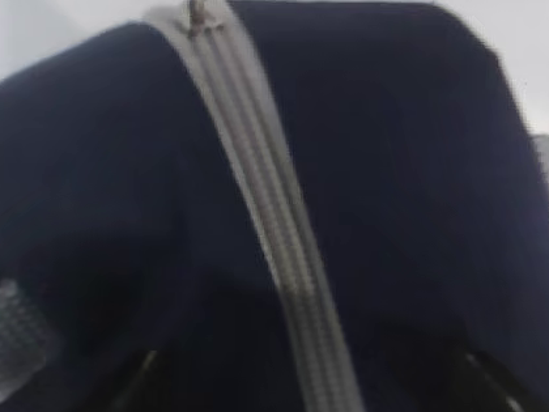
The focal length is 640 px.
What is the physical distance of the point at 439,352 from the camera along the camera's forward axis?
0.114m

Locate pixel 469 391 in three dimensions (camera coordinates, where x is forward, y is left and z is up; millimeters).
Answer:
(102, -31, -30)

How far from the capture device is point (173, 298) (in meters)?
0.115

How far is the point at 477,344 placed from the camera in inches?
4.53

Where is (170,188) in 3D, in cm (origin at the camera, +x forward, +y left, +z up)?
(11.5, 1.8, 0.3)

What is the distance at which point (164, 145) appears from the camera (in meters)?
0.116

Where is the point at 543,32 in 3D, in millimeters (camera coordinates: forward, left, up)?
(351, -146, 95)

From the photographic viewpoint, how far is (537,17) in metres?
0.352

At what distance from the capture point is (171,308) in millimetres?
115

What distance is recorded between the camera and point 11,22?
0.306m

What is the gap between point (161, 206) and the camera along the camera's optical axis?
115mm

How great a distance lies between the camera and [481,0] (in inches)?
13.74
